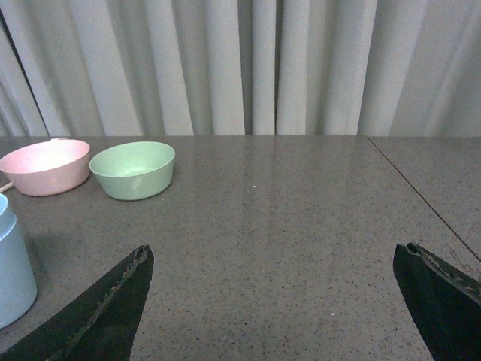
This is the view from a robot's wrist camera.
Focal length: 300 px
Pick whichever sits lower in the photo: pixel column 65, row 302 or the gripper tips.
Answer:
pixel column 65, row 302
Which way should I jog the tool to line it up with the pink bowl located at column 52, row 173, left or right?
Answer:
left
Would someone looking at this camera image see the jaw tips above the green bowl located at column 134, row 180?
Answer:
no
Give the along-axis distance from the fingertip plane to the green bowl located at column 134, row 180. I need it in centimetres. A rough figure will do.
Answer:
26
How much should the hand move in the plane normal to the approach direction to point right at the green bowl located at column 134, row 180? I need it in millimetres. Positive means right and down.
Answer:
[-147, 120]
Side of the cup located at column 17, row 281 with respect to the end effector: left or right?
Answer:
left
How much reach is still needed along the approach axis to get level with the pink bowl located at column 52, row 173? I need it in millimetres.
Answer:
283
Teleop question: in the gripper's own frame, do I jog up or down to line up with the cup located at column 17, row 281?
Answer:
down
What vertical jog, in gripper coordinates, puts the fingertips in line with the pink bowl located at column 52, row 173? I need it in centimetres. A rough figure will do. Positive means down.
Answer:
12
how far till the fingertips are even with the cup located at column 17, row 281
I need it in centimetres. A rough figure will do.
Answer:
9
